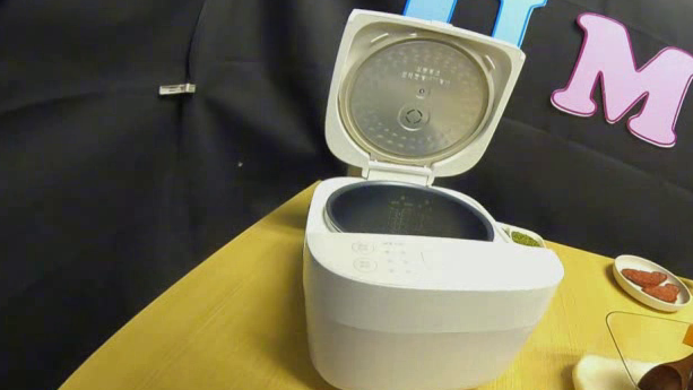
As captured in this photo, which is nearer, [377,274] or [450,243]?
[377,274]

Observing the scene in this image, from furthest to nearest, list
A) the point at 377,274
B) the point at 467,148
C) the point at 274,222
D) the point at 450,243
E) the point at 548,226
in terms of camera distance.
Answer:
the point at 548,226 > the point at 274,222 > the point at 467,148 > the point at 450,243 > the point at 377,274

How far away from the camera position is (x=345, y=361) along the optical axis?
0.279 m

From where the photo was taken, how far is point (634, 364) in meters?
0.335

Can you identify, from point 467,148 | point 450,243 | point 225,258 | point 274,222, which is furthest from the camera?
point 274,222

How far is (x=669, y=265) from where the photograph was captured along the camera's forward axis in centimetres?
68.6

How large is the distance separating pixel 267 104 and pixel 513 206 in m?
0.658

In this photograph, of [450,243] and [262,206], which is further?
[262,206]

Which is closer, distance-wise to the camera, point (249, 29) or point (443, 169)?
point (443, 169)

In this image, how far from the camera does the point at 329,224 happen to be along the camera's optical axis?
1.244 feet

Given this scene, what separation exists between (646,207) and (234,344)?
0.945 m

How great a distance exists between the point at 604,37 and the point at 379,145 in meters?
0.628

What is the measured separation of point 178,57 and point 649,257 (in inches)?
53.68

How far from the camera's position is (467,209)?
44.8 cm

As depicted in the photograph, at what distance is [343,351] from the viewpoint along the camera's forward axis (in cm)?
27.4

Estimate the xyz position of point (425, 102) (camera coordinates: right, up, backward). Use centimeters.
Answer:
(9.8, 14.2, -45.9)

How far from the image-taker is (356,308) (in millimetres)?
246

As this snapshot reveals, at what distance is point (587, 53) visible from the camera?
2.046 ft

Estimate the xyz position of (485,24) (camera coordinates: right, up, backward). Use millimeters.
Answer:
(270, 438, -671)

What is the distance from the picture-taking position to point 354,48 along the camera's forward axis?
0.416 m

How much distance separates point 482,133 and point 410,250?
29.2 cm

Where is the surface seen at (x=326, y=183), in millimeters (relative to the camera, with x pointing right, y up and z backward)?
(-27, 17, -478)

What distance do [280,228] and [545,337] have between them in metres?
0.495
